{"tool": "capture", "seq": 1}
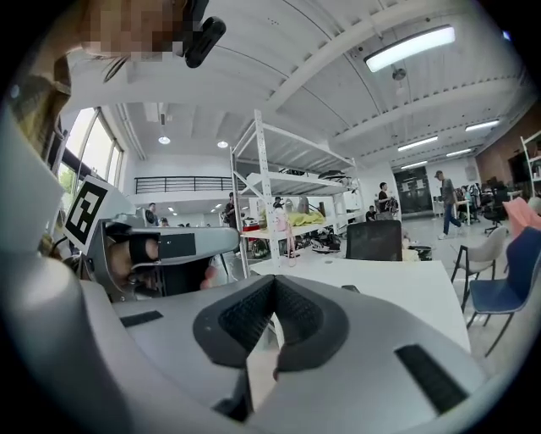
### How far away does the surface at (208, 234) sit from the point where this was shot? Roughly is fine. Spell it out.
eleven centimetres

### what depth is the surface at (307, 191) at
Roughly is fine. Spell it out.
one hundred seventy-five centimetres

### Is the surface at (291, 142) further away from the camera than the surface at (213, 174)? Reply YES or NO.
NO

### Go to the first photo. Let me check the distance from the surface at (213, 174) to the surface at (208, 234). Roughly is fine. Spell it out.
seven hundred fifty-eight centimetres

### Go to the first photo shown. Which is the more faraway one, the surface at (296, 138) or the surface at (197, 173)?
the surface at (197, 173)

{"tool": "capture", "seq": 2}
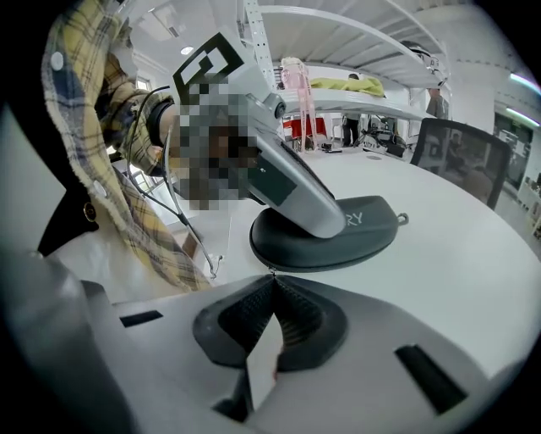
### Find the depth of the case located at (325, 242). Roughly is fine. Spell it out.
eleven centimetres

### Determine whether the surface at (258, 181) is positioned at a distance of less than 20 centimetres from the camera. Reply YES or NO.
YES

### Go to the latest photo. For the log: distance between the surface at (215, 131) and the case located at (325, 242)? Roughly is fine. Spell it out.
thirteen centimetres

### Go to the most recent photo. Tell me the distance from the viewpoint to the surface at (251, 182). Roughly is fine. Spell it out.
ten centimetres

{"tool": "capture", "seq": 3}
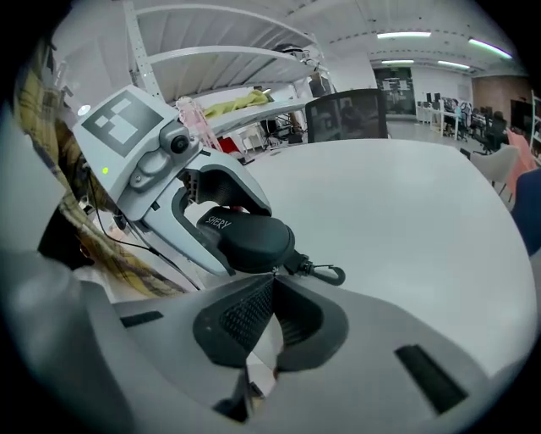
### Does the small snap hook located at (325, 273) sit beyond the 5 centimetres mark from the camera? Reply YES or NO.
YES

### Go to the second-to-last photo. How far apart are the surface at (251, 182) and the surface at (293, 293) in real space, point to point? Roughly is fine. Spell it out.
eight centimetres

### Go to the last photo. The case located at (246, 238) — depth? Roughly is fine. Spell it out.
twelve centimetres

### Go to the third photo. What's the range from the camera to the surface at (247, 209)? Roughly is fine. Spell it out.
sixteen centimetres

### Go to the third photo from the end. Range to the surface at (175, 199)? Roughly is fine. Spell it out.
five hundred forty-six centimetres

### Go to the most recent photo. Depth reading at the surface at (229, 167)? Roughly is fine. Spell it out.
fourteen centimetres

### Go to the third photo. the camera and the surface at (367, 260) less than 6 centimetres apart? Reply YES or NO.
NO

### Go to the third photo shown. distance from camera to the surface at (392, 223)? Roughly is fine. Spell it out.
thirteen centimetres

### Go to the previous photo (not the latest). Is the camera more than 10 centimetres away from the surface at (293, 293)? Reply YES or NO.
NO

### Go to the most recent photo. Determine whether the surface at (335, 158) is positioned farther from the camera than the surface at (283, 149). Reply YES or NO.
NO

